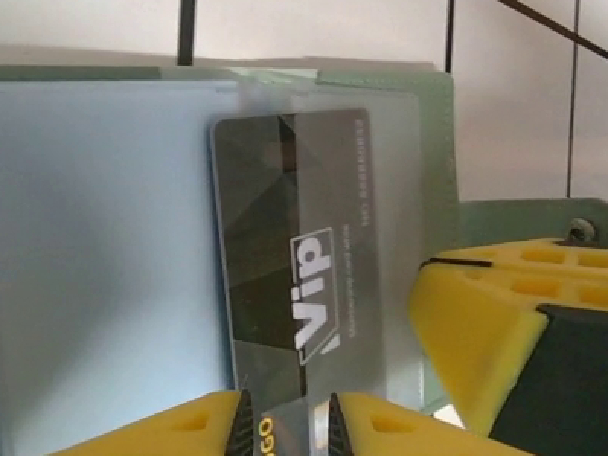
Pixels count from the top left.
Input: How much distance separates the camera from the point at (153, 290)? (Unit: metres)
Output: Around 0.115 m.
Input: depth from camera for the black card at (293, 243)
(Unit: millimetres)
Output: Roughly 138 mm.
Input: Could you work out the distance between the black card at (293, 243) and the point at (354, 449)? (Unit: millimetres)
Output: It comes to 69 mm.
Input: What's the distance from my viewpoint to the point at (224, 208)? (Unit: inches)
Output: That's 4.9 in.
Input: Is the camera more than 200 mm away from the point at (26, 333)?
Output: Nope
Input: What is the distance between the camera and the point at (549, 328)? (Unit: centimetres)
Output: 12.3 cm, roughly.
